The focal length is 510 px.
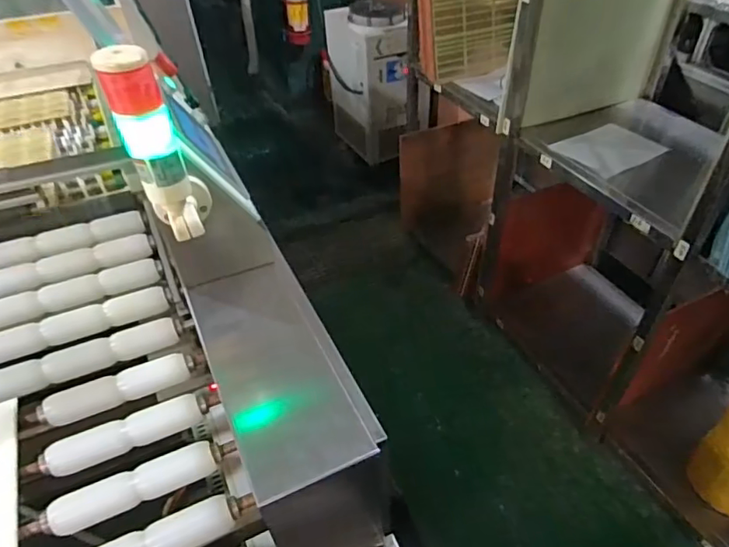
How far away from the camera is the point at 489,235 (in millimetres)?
1876

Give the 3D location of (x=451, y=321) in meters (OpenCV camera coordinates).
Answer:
(0.361, 0.200, 2.061)

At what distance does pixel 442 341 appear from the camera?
6.612 feet

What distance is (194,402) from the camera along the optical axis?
0.694m

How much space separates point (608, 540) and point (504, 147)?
4.156 ft

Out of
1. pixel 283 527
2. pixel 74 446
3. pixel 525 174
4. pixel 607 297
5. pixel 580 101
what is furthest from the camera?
pixel 525 174

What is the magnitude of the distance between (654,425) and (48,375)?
5.635ft

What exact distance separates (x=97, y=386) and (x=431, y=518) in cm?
99.7

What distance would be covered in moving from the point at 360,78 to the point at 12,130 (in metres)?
1.797

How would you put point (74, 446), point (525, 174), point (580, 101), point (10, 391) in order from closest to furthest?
point (74, 446) → point (10, 391) → point (580, 101) → point (525, 174)

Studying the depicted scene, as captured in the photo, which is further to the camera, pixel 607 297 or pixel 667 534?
pixel 607 297

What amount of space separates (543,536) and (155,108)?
60.03 inches

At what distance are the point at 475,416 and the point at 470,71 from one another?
129.0cm

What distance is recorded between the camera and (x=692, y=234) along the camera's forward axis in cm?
108.6

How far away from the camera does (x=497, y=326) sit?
2.032 m

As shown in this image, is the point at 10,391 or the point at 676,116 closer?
the point at 10,391

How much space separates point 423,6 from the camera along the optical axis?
1848 mm

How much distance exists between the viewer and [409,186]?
2.434 meters

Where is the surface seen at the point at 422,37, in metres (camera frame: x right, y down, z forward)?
(0.219, -0.843, 1.937)

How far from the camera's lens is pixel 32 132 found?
1.350m

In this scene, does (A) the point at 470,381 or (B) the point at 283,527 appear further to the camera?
(A) the point at 470,381

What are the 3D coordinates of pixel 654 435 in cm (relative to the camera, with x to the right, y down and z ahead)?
(98.3, 54.7, 160.0)

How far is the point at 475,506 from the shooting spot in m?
1.515
